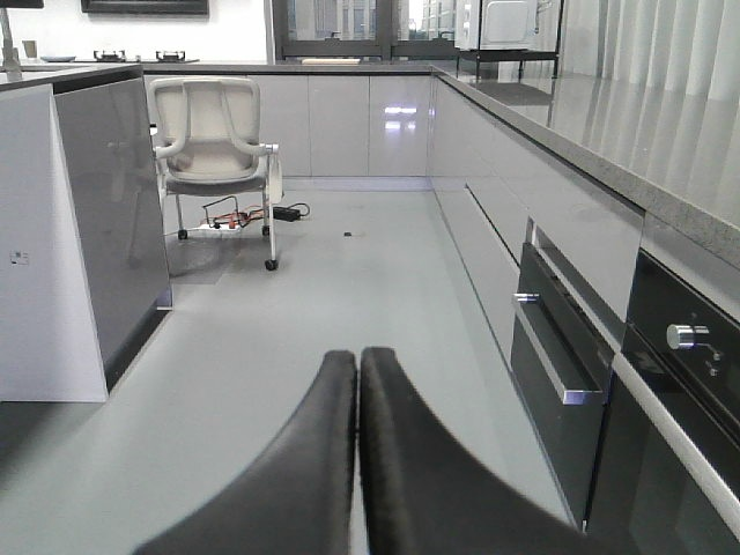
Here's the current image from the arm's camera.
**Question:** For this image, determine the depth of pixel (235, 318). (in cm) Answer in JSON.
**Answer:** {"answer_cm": 218.5}

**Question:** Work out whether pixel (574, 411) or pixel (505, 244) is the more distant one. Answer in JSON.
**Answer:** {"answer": "pixel (505, 244)"}

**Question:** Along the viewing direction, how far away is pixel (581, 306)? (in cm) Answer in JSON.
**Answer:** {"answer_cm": 108.2}

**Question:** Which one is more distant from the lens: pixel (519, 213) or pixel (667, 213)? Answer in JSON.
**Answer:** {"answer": "pixel (519, 213)"}

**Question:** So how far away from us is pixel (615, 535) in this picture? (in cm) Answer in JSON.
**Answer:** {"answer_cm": 94.9}

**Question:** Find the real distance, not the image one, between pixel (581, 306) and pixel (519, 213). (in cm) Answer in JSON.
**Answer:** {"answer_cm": 48.5}

